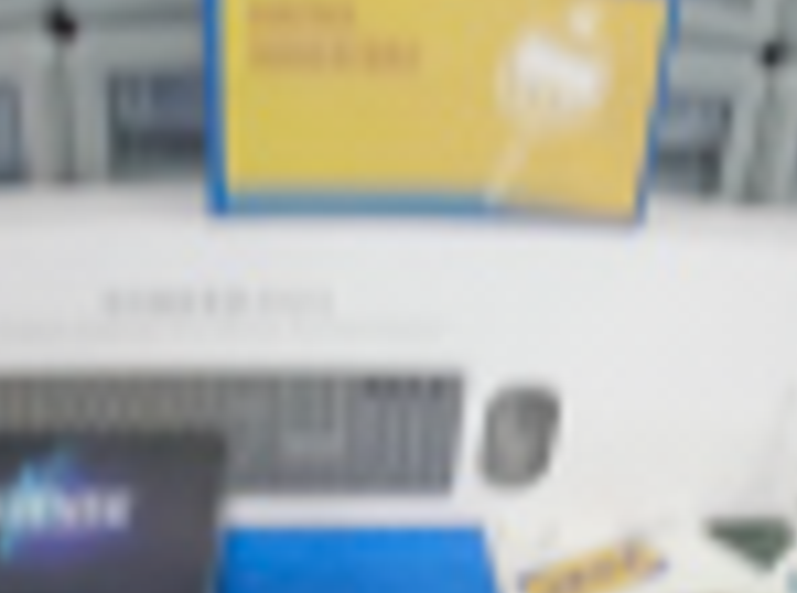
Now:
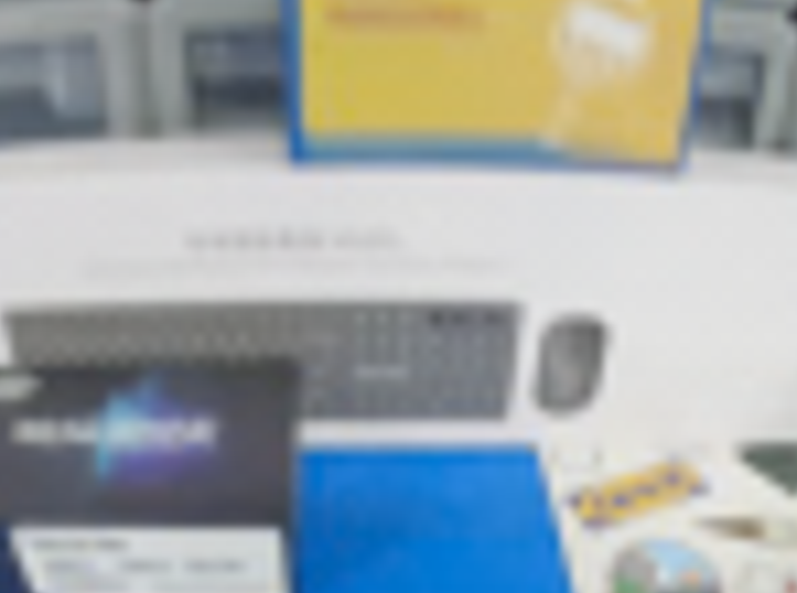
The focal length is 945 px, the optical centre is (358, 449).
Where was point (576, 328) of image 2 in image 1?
[525, 397]
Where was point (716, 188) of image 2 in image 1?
[675, 243]
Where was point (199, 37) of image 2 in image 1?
[122, 81]
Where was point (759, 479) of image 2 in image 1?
[725, 556]
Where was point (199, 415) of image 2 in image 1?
[114, 490]
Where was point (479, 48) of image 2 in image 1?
[417, 89]
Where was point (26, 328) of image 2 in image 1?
out of view
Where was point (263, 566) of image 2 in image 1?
out of view
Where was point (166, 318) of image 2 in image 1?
[83, 384]
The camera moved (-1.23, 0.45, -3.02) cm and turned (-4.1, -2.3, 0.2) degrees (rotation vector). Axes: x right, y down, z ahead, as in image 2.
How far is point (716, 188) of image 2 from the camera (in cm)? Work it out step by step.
Match in image 1: (675, 243)
Lens distortion: too large to triangulate
Estimated depth ~ 34.3 cm
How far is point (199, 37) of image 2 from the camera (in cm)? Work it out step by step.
Match in image 1: (122, 81)
Lens distortion: too large to triangulate
Estimated depth ~ 36.4 cm
